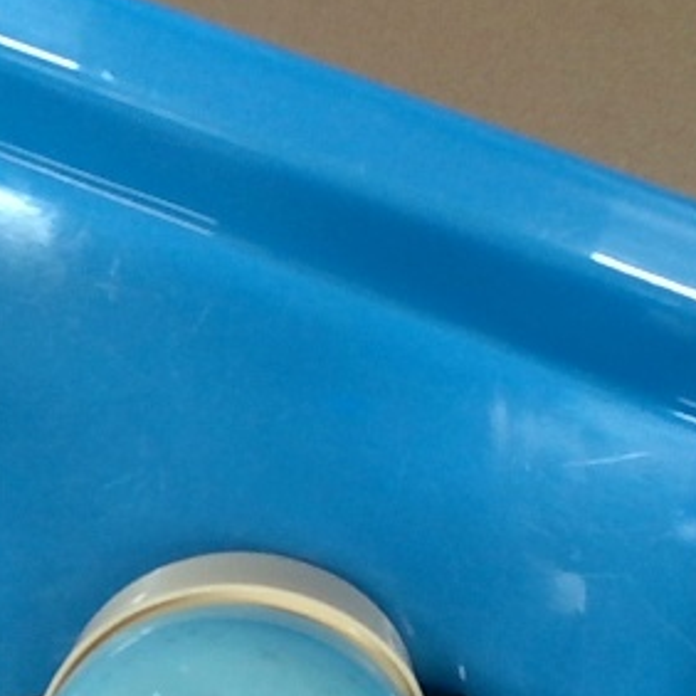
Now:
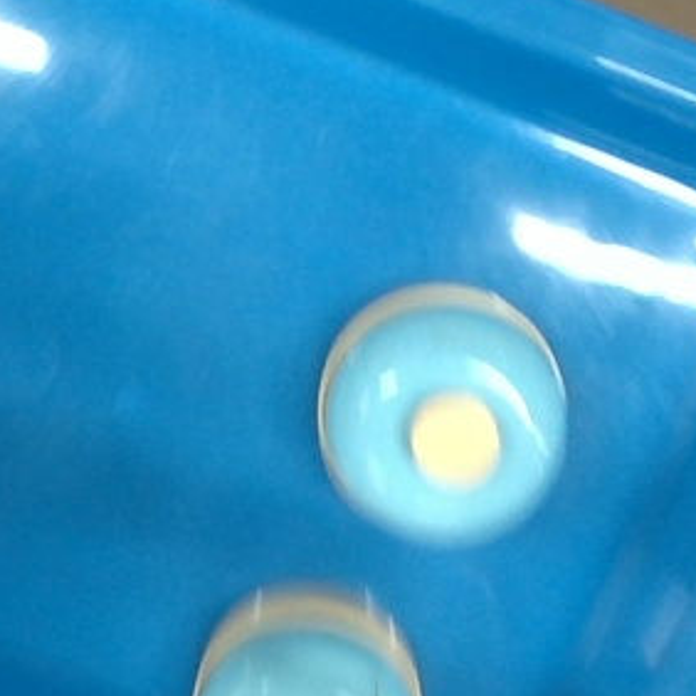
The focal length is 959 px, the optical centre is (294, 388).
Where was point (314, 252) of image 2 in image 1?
[52, 508]
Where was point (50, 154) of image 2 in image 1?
out of view
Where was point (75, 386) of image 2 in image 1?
out of view
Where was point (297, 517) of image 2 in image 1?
out of view
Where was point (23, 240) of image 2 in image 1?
out of view
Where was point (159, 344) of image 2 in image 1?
out of view
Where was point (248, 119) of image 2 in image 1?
out of view
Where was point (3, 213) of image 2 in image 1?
out of view
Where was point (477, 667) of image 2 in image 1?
out of view
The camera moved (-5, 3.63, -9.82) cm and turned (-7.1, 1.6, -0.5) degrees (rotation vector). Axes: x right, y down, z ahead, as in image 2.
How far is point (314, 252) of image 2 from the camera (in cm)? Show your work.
Match in image 1: (52, 508)
Lens distortion: small
Corrected for the turn = (52, 508) rotated by (7.1, -1.6, 0.5) degrees = (25, 387)
Disparity in x = 25 - 314 = -289 px
Pixels from centre = 25 - 294 = -269 px
Depth = (focal length * move right - pixels from centre * move ahead) / disparity = (959 * (-5) - (-269) * (-9.82)) / (-289) = (-4795 - 2641.58) / (-289) = -7436.58 / (-289) = 25.7 cm
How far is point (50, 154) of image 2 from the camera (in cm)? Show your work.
Match in image 1: out of view, so can't triangulate
Depth ≈ 25.6 cm
